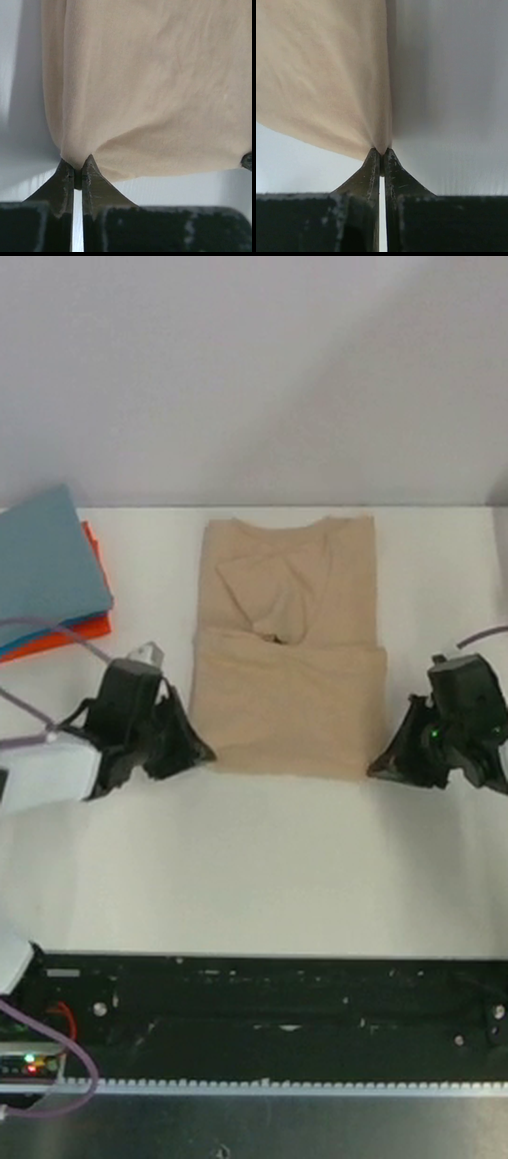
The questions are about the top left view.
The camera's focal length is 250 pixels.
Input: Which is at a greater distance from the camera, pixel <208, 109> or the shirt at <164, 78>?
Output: Pixel <208, 109> is more distant.
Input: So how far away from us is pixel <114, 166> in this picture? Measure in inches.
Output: Pixel <114, 166> sits about 6.6in away.
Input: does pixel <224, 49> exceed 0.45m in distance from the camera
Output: no
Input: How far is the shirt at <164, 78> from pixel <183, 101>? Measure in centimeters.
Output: Around 2.9cm.
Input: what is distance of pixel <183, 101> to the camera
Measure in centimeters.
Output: Depth: 19.7cm.
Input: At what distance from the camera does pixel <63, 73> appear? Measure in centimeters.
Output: That's 12.9cm.
